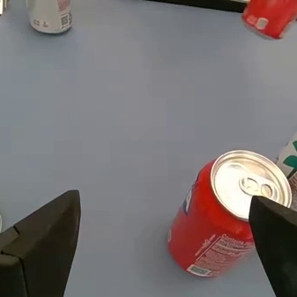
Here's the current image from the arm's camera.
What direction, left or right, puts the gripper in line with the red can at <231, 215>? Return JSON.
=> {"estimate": "right"}
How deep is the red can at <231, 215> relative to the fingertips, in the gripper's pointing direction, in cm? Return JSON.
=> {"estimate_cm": 5.9}
